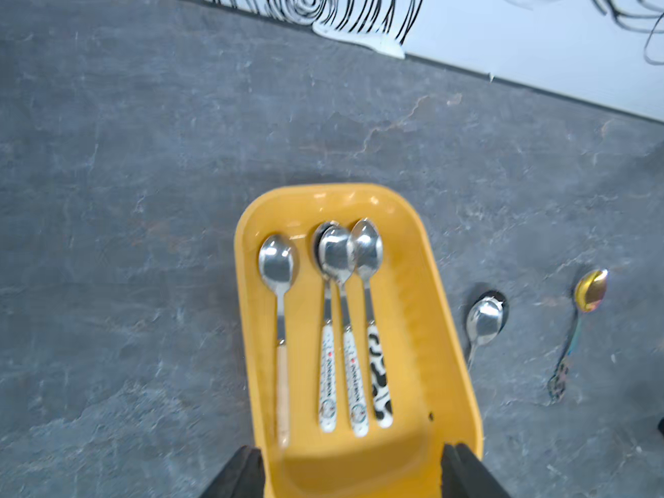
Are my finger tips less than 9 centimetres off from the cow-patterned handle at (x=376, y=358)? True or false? False.
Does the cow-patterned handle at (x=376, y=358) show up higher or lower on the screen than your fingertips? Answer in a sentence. The cow-patterned handle at (x=376, y=358) is higher in the photo.
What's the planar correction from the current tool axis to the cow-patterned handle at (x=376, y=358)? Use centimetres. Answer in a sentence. To line the gripper up with the cow-patterned handle at (x=376, y=358) in its own frame, it should move 2.3 centimetres right and 12.3 centimetres down.
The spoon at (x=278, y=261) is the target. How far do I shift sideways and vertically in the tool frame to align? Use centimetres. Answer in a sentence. The in-plane displacement from the gripper axis to the spoon at (x=278, y=261) amounts to 6.6 centimetres left and 4.8 centimetres down.
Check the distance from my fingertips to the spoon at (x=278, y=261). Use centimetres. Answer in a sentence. From the fingertips, the distance to the spoon at (x=278, y=261) comes to 22.9 centimetres.
